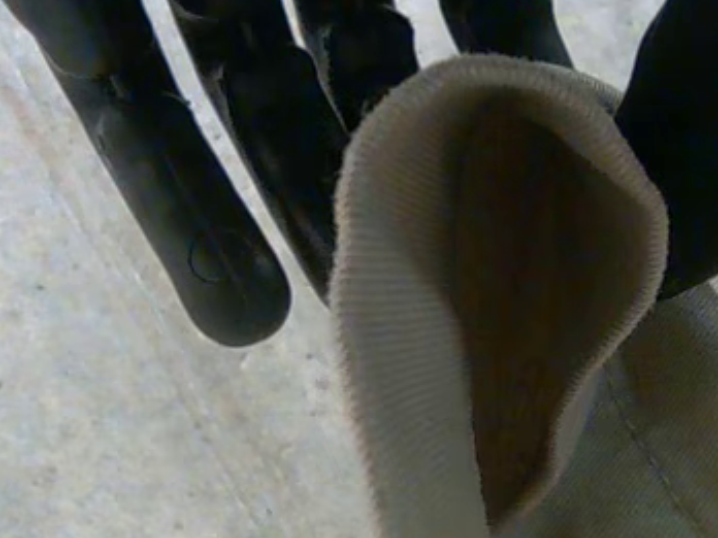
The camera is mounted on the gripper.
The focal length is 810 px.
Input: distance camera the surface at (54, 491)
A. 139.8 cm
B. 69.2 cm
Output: B.
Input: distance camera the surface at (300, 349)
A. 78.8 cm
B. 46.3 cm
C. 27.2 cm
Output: A.
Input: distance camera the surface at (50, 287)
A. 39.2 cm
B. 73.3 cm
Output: B.
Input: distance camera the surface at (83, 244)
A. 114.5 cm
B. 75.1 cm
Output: B.
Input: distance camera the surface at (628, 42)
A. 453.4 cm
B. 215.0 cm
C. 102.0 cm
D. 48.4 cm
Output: C.
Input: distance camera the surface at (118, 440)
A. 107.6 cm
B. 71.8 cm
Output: B.
